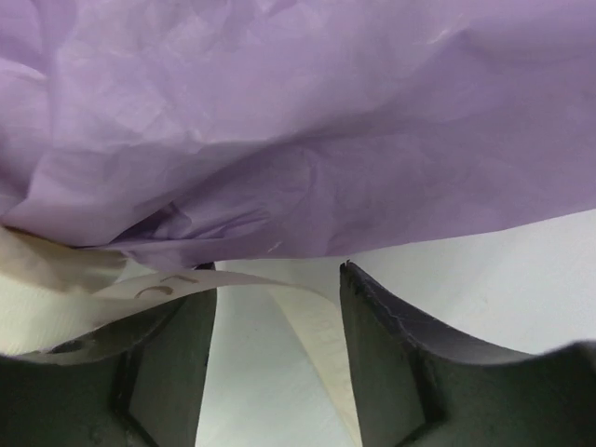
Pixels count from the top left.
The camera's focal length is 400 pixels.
deeper object, the spot at (x=444, y=179) vs the spot at (x=235, y=103) - The spot at (x=444, y=179)
the spot at (x=200, y=380) depth from viewpoint - 12.8 centimetres
larger camera distance the spot at (x=166, y=320) or the spot at (x=82, y=38) - The spot at (x=166, y=320)
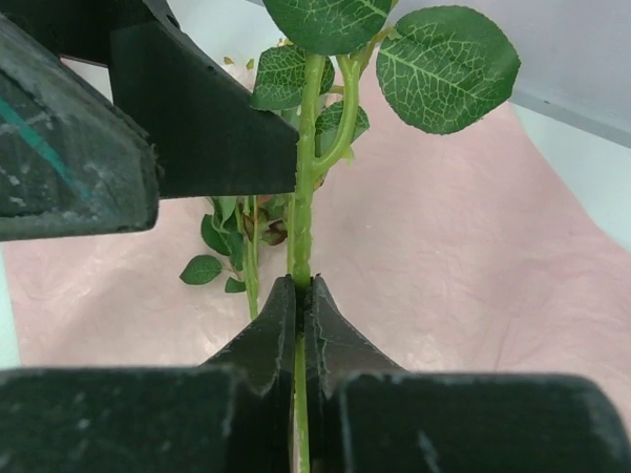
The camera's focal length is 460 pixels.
deeper object, the spot at (x=76, y=304) vs the spot at (x=243, y=403) - The spot at (x=76, y=304)
the spot at (x=344, y=85) depth from viewpoint - 12.6 centimetres
larger camera distance the spot at (x=16, y=280) or the spot at (x=88, y=93) - The spot at (x=16, y=280)
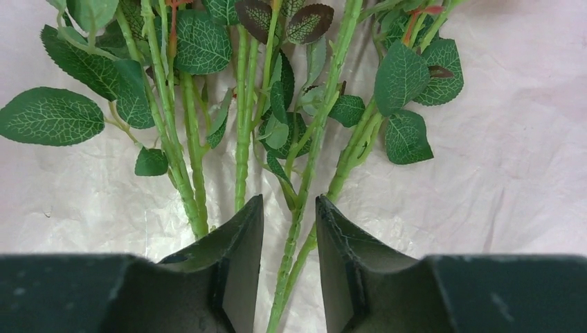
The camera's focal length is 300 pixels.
deeper object, the spot at (x=277, y=261) vs the spot at (x=177, y=42) - The spot at (x=277, y=261)
the spot at (x=439, y=150) depth from viewpoint - 18.7 centimetres
larger camera distance the spot at (x=322, y=102) or the spot at (x=575, y=175) - The spot at (x=575, y=175)
